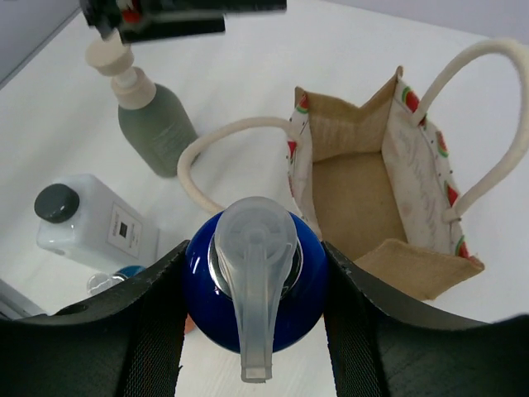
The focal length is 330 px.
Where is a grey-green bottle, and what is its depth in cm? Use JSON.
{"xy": [154, 123], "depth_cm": 39.6}
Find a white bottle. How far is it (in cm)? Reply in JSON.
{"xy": [88, 227], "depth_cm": 30.2}
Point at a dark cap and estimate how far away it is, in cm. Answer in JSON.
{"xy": [58, 202], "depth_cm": 28.8}
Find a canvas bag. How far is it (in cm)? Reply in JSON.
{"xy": [374, 186], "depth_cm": 44.3}
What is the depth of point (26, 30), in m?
0.723
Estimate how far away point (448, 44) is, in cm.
54.2
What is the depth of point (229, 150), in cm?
50.3
